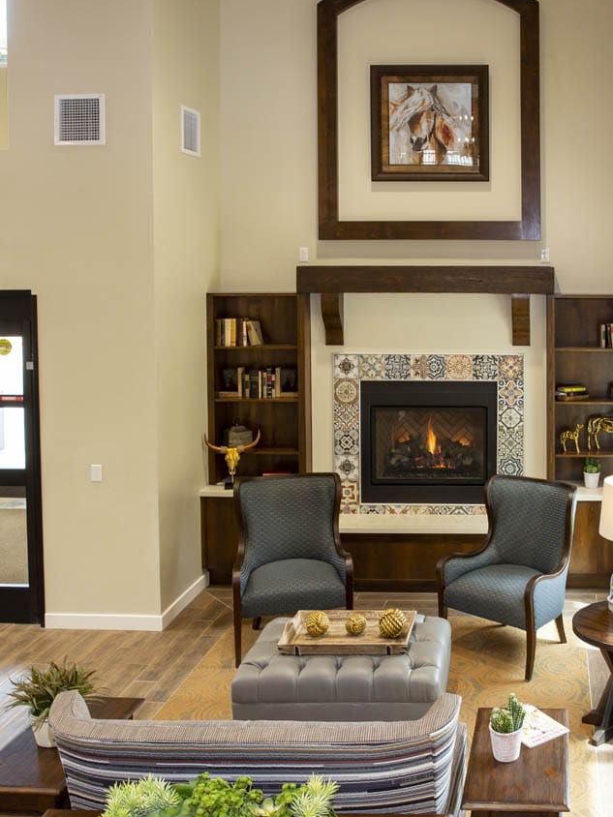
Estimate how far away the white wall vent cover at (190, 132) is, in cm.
810.9
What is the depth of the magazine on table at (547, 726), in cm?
436.3
